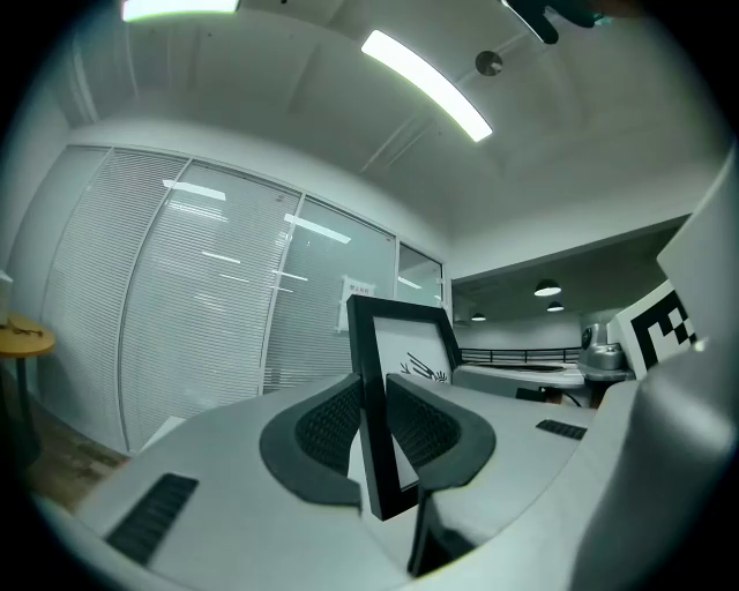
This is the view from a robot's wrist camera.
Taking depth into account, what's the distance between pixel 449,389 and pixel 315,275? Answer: My estimate is 4.8 ft.
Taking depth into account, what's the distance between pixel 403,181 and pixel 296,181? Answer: My estimate is 5.5 ft.
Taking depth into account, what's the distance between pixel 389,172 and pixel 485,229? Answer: My estimate is 5.5 ft.
